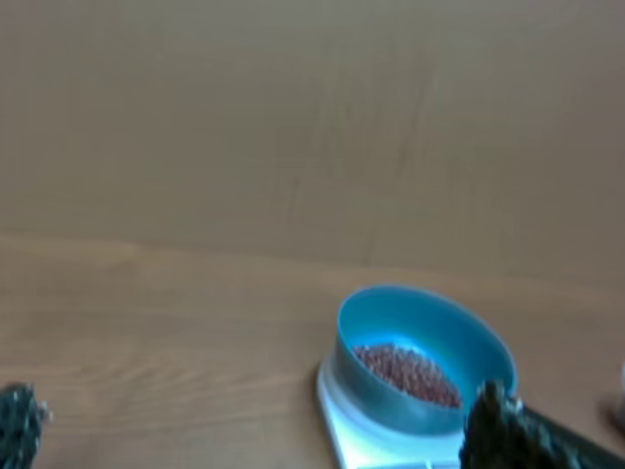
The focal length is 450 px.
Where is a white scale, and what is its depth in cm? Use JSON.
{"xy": [400, 466], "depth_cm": 39.8}
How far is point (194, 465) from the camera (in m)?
0.39
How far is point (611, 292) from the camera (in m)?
0.84
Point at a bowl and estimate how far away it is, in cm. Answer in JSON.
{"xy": [405, 318], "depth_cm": 49.6}
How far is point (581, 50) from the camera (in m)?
0.61
